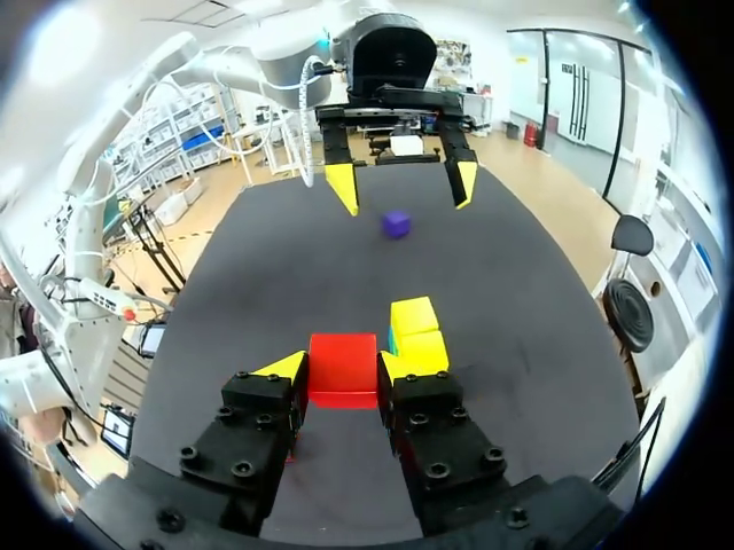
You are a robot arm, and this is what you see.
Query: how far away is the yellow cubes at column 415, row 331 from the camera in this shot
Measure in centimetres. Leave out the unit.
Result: 16.5
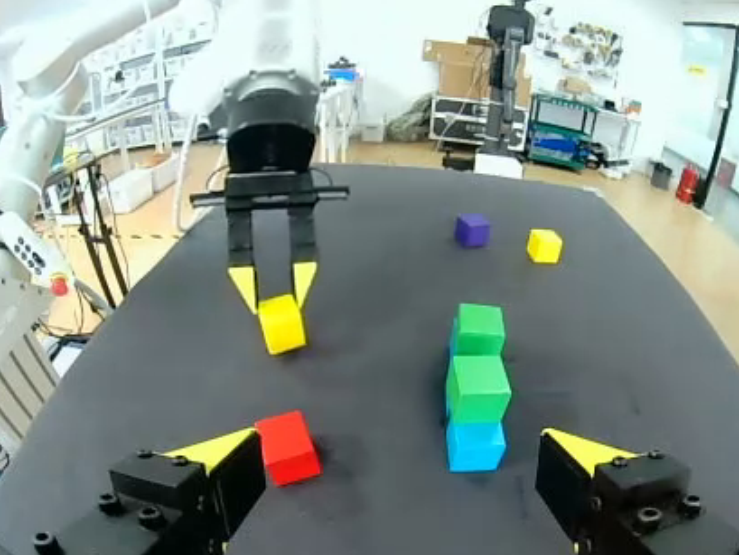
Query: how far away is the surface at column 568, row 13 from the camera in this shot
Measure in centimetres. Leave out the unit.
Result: 306.6
